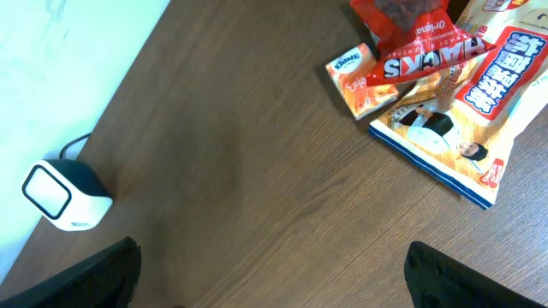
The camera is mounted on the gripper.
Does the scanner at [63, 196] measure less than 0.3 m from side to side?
Yes

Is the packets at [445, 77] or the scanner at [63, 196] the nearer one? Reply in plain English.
The packets is the nearer one.

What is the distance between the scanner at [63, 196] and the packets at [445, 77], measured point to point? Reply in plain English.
I'd say 0.580 m.

